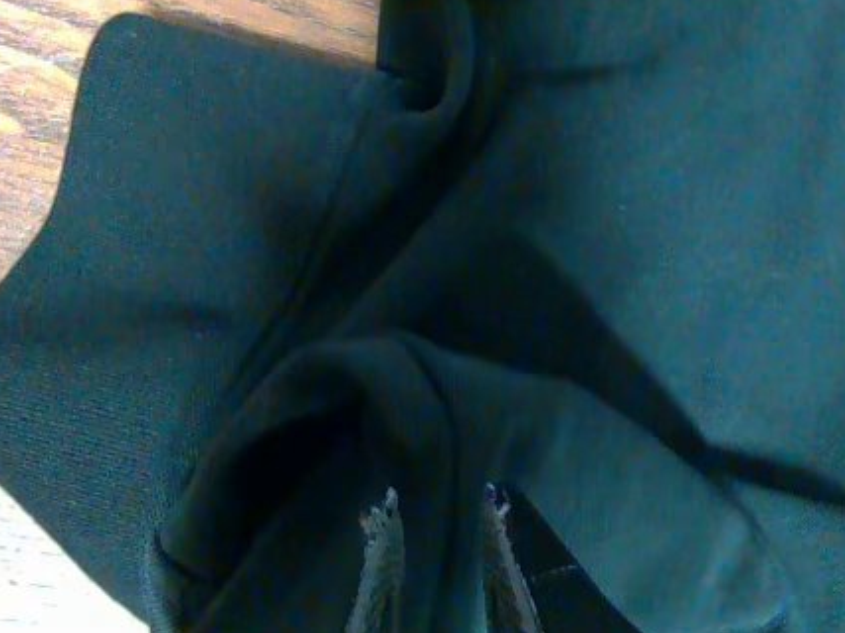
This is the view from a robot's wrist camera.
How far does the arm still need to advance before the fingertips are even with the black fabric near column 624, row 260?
Approximately 0.104 m.

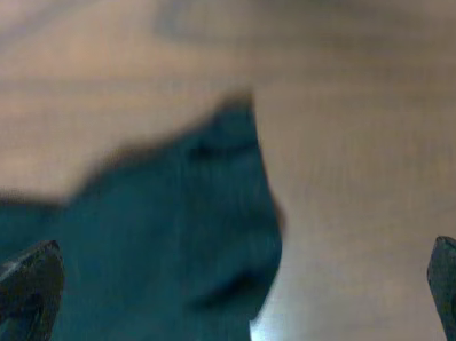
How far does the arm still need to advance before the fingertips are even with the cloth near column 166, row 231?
Approximately 0.111 m.

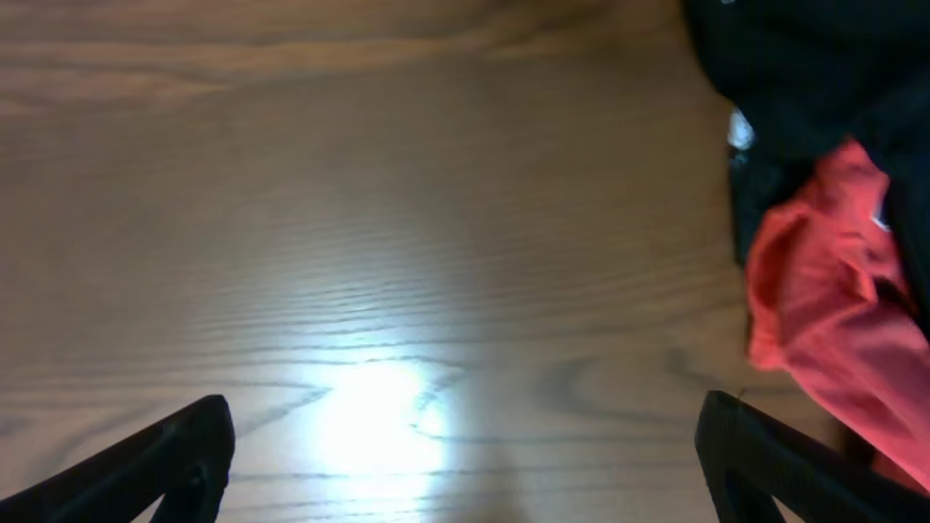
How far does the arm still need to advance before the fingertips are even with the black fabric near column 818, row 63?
Approximately 0.181 m.

